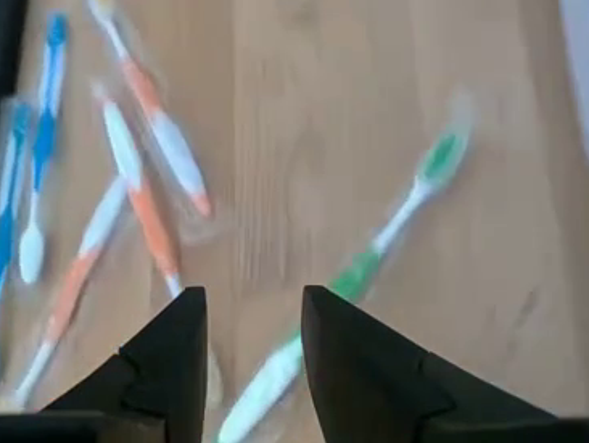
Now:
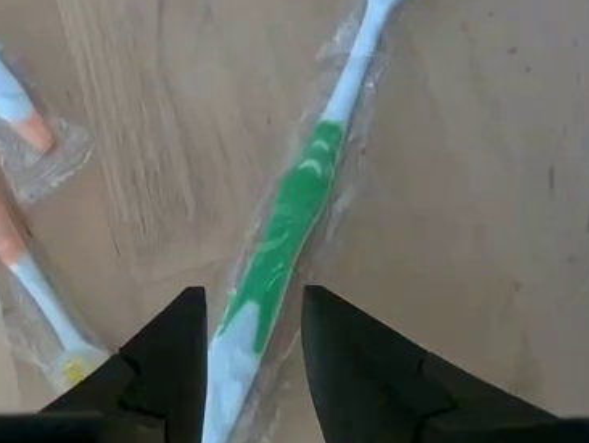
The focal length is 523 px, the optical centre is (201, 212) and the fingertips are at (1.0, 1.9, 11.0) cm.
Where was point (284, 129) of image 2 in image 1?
[345, 249]
